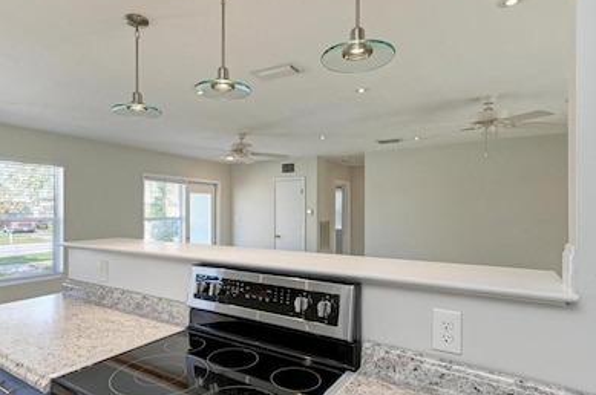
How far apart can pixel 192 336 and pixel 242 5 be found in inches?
63.3

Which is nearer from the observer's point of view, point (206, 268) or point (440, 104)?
point (206, 268)

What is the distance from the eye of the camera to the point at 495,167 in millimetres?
5685

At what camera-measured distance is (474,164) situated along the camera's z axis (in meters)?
5.84

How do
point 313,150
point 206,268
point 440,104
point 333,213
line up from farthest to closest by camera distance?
point 333,213, point 313,150, point 440,104, point 206,268

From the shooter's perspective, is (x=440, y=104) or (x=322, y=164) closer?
(x=440, y=104)

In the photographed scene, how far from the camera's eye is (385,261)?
5.03ft

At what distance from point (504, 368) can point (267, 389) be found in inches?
25.8

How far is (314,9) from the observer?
6.51 ft

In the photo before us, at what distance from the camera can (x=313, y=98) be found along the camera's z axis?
3.57 metres

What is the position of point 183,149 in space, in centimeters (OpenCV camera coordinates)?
(-197, -80, 620)

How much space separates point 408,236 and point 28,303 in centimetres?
544

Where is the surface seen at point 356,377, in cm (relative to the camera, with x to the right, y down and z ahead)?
(17, 57, 119)

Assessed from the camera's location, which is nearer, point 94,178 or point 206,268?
point 206,268

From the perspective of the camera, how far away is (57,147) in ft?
15.5

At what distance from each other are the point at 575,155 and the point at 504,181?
5153 millimetres

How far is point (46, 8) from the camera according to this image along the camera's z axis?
185 cm

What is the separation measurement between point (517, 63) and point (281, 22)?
180 centimetres

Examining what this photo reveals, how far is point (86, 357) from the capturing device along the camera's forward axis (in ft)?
4.17

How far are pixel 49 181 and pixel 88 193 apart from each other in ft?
1.68

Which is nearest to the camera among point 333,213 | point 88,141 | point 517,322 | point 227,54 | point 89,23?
point 517,322

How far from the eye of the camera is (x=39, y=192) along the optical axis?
15.0 ft

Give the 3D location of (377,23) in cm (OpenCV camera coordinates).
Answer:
(43, -97, 217)
